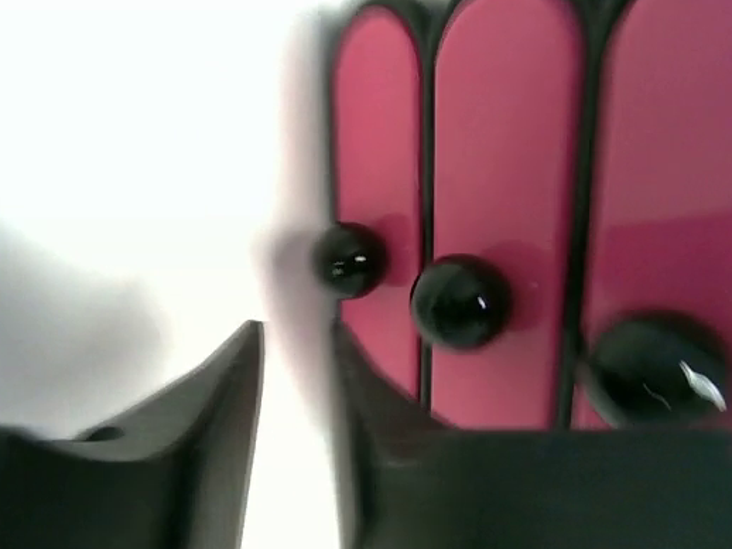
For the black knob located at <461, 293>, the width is 2.8 cm.
